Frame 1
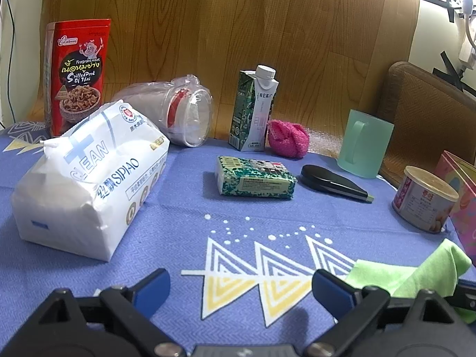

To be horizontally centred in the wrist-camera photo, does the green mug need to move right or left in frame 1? Left
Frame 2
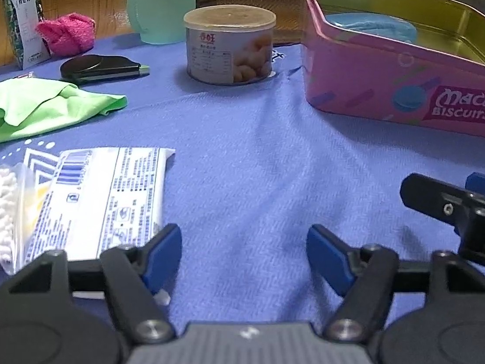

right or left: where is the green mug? Left
